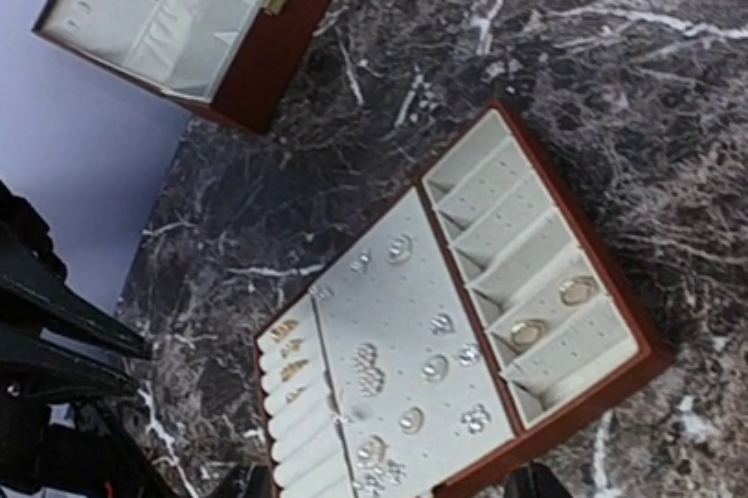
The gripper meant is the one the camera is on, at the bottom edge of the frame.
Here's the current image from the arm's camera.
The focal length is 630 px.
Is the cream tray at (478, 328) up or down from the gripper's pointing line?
down
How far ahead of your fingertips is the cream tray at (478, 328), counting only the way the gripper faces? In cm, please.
14.1
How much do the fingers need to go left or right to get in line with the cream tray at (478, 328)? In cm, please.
3.8 to the right
